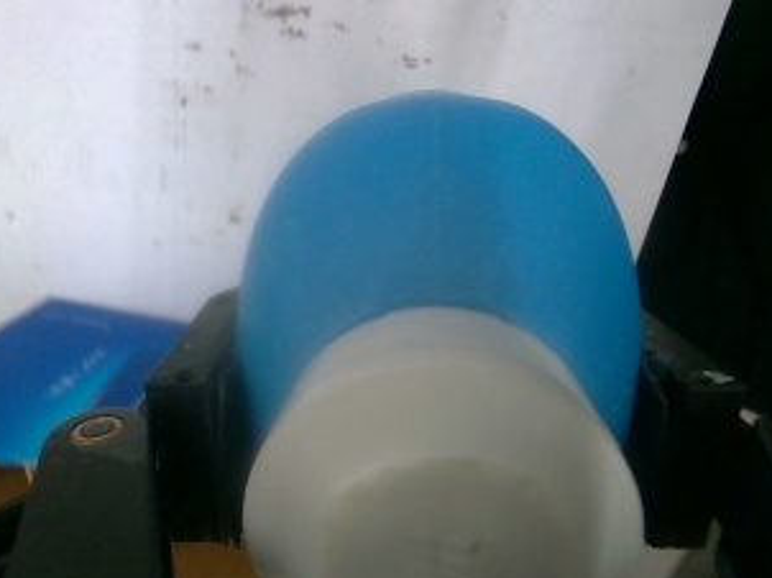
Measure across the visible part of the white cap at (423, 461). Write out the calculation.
Physical span ≈ 4.0 cm
Endpoints: (256, 461), (625, 461)
Apparent span = 625 - 256 = 369 px
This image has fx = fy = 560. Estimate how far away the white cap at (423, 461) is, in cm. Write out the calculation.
Distance from the camera = focal length · physical span / apparent span = 560 · 4.0 / 369 = 6.1 cm
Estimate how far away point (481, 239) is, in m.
0.076
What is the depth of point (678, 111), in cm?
31.6
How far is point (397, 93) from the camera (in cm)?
32.3
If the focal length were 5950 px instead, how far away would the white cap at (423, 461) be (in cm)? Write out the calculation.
Distance from the camera = focal length · physical span / apparent span = 5950 · 4.0 / 369 = 64.5 cm
